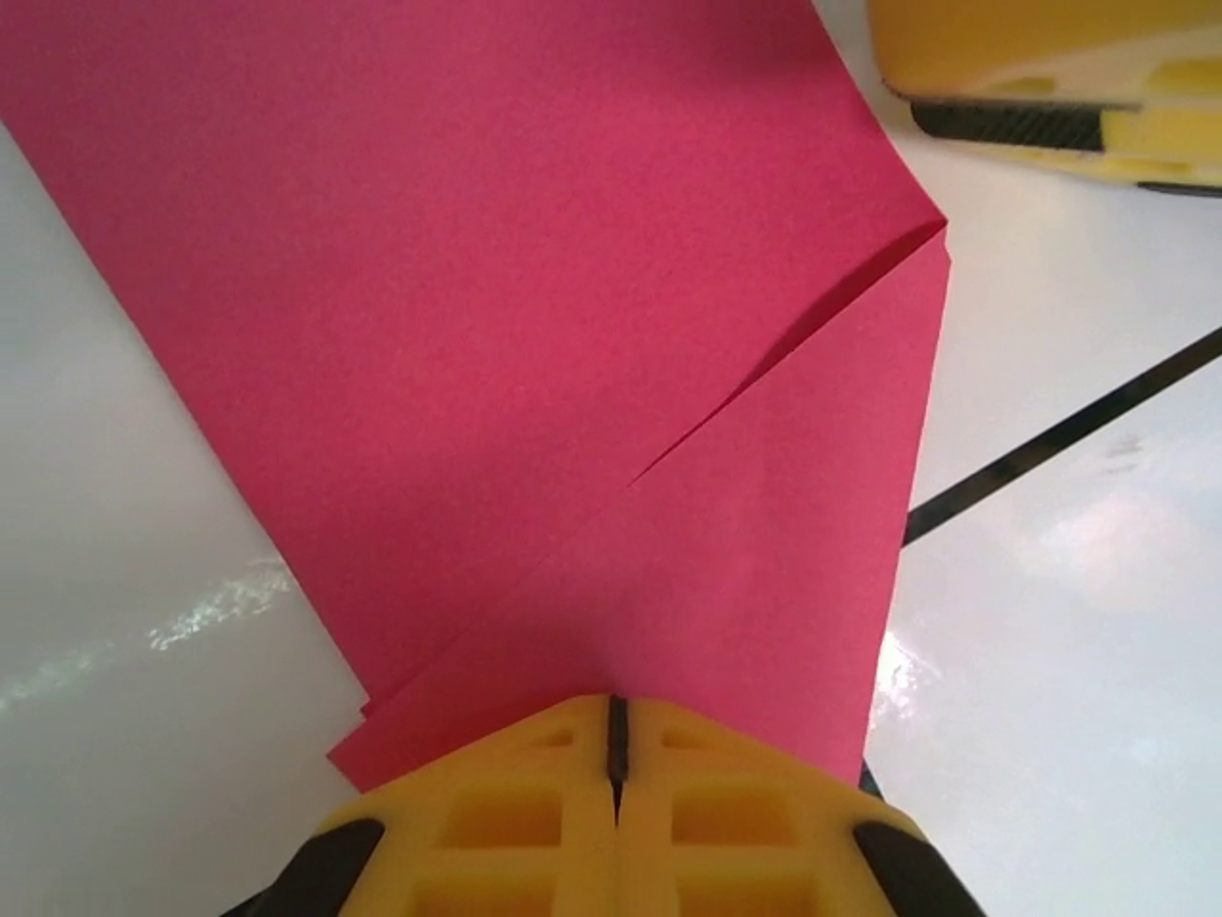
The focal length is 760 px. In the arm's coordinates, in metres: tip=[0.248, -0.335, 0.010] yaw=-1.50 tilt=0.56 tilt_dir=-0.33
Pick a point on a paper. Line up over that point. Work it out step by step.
Paper: pixel (573, 344)
Spot straight below the gripper: (612, 730)
Error right in the image ≈ -0.006 m
Error up in the image ≈ 0.050 m
Image right, in the arm's axes = (cos(yaw), sin(yaw)) = (cos(-1.50), sin(-1.50)) = (0.071, -0.997)
Image up, in the arm's axes = (-sin(yaw), cos(yaw)) = (0.997, 0.071)
Move = error right × image right + error up × image up = -0.006 × (0.071, -0.997) + 0.050 × (0.997, 0.071) = (0.049, 0.010) m
New position = tip + move = (0.248, -0.335) + (0.049, 0.010) = (0.297, -0.325) m
Distance to move = √(0.049² + 0.010²) = 0.050 m
Lined up to begin with (within 0.02 m)? 0.050 ≥ 0.02, so no
